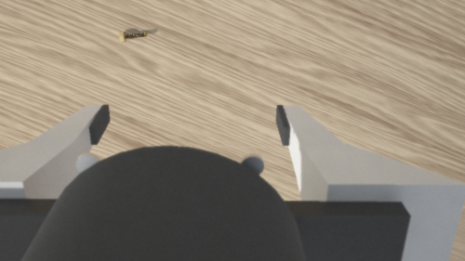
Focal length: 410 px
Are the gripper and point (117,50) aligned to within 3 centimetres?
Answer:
No
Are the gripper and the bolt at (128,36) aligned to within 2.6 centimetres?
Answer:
No
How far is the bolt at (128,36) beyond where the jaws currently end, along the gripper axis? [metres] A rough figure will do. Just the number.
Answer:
0.13
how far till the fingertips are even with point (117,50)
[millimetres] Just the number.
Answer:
130
